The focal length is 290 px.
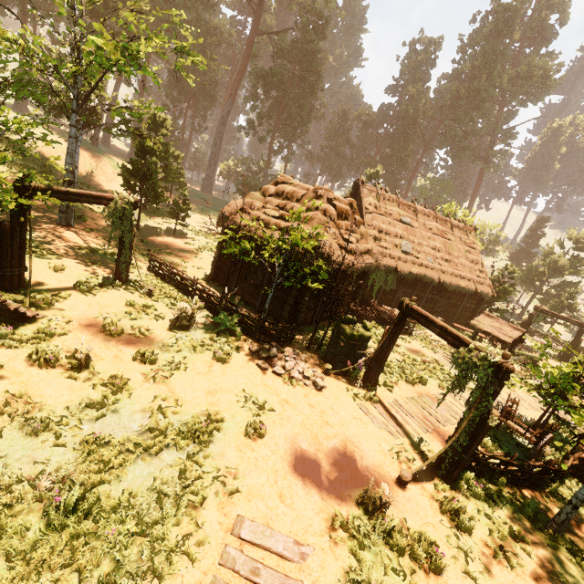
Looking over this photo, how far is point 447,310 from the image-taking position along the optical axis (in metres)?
22.5

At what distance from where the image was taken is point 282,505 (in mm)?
5699

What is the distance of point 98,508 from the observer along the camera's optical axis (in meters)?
4.59

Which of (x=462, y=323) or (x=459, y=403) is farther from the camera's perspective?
(x=462, y=323)

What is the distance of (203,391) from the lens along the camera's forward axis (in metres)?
7.95

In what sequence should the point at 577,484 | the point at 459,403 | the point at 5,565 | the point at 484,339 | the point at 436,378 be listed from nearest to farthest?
the point at 5,565
the point at 577,484
the point at 459,403
the point at 436,378
the point at 484,339

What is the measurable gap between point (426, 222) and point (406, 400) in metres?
15.6

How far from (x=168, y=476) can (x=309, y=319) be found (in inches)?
397

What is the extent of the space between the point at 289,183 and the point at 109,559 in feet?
47.2

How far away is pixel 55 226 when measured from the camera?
15867 millimetres

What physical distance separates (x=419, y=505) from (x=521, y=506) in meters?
3.13

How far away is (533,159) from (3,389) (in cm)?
10025

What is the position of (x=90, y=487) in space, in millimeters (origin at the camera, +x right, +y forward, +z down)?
(-3348, 4859, 3257)

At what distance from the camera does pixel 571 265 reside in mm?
37562

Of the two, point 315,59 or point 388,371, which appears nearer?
point 388,371

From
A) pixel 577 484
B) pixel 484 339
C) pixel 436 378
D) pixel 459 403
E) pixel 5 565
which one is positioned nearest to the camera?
pixel 5 565

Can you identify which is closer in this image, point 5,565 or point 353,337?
point 5,565

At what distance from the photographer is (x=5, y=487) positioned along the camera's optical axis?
4.44 m

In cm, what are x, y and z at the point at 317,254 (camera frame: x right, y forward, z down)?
(102, 1188, -154)

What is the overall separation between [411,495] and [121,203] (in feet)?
42.7

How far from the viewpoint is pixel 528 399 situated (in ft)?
48.6

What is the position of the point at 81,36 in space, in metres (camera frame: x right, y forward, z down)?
(-10.10, 14.02, -12.24)

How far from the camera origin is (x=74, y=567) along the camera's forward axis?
3.94m
